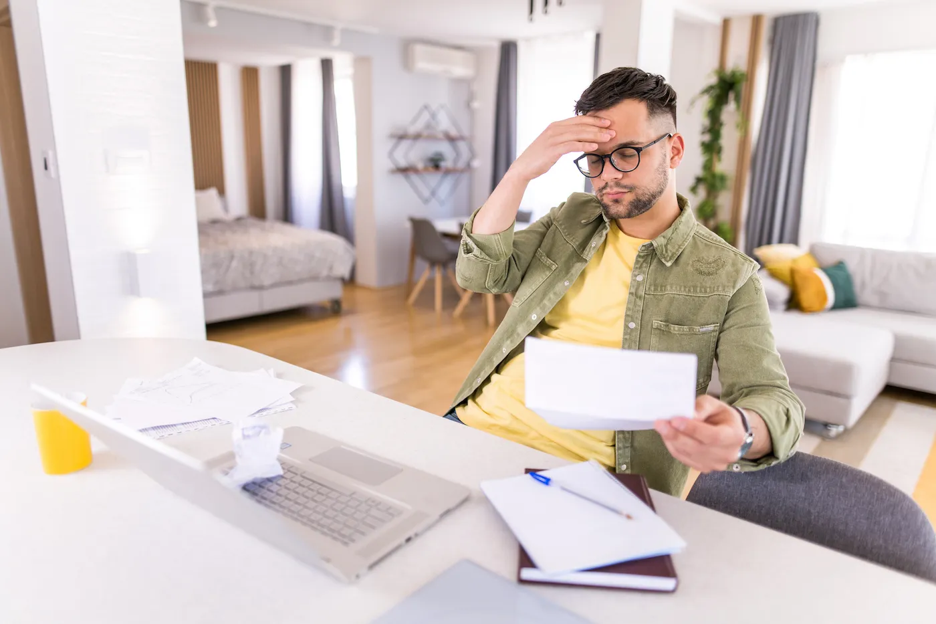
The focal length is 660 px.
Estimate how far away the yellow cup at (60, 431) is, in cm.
108.2
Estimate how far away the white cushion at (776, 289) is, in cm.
386.0
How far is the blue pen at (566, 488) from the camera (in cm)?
102.3
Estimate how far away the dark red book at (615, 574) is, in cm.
81.4
